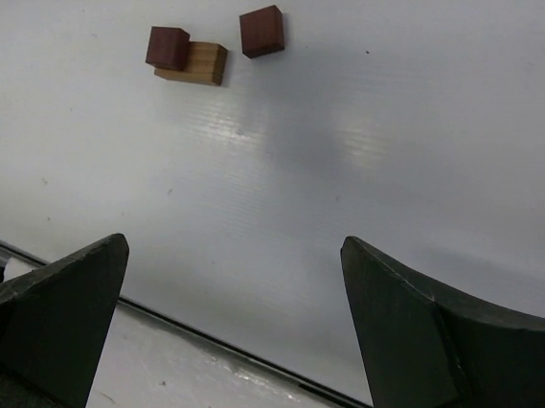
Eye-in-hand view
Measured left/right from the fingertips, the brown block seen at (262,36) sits 1.6 centimetres right.
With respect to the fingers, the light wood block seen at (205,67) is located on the left.
